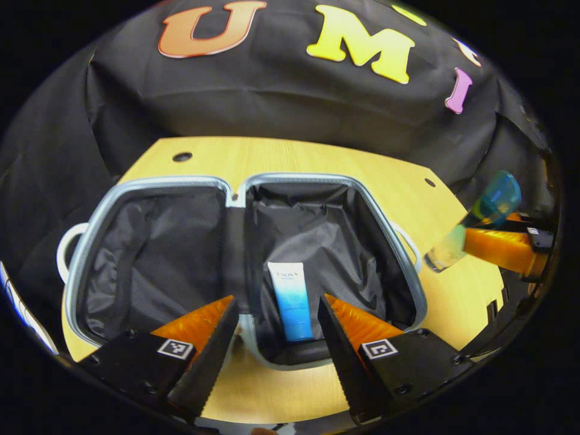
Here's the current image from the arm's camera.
**does pixel x=234, y=129 sit further than 0.9 meters away from the lens
A. No B. Yes**
A

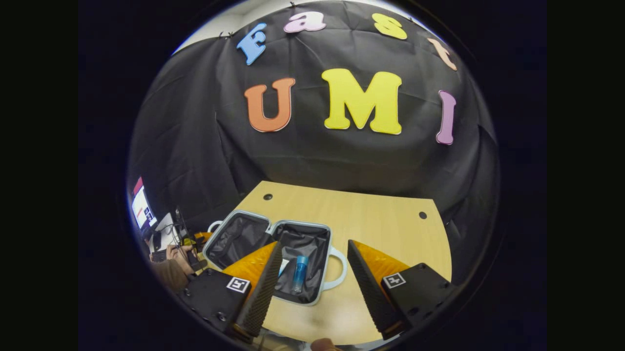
**does pixel x=281, y=126 sit further than 0.3 meters away from the lens
A. No B. Yes**
B

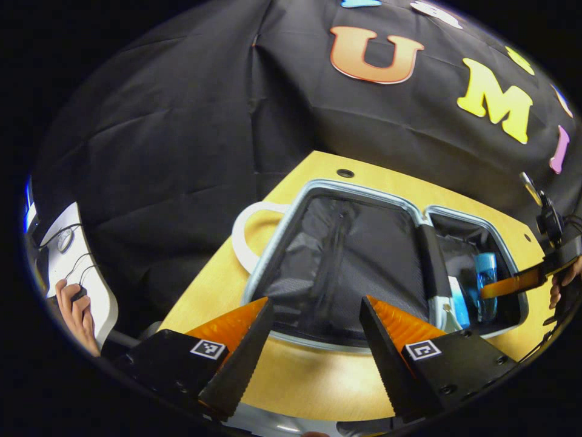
**does pixel x=349, y=77 sit further than 0.2 meters away from the lens
A. Yes B. No**
A

